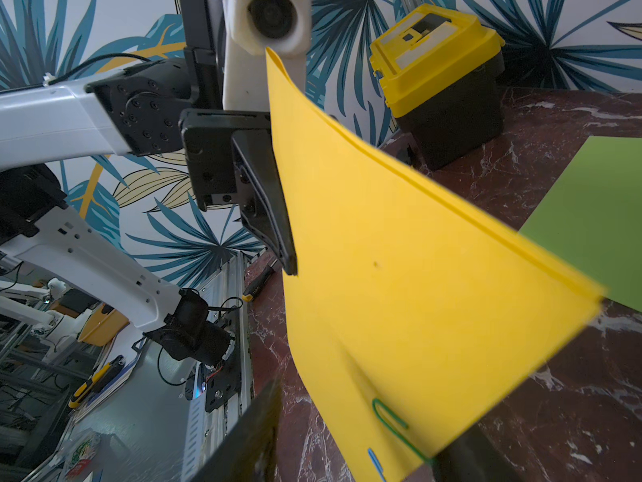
If a scanner read the photo column by column starting from the left, which would it reach first: the lime green document near [639, 221] or the golden yellow document near [411, 272]?
the golden yellow document
If the camera image is displayed rotated a half-turn, which side, right or left, would the lime green document near [639, 221] be on relative to the golden yellow document near [411, 272]?
left
A rangefinder aimed at the lime green document near [639, 221] accidentally measured the golden yellow document near [411, 272] instead. Is the resulting reading for the lime green document near [639, 221] too low or too high?
too low
